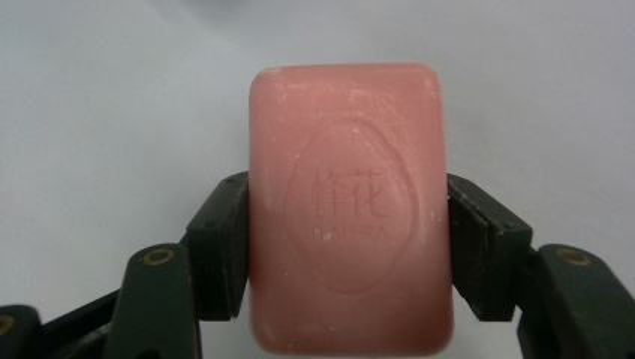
Input: Judge whether pixel (527, 50) lies more than 10 inches away from the camera. Reply YES or NO.
Output: NO
Input: Judge whether pixel (68, 138) lies more than 10 inches away from the camera. Reply YES or NO.
Output: NO
Input: Judge whether pixel (153, 60) lies more than 9 inches away from the camera. Reply YES or NO.
Output: NO
Input: Judge whether pixel (160, 199) lies more than 4 inches away from the camera. Reply YES or NO.
Output: YES
Input: Judge whether pixel (258, 313) lies more than 4 inches away from the camera. Reply YES or NO.
Output: NO
Input: Judge whether pixel (56, 65) lies more than 3.3 inches away from the camera. Reply YES or NO.
Output: YES
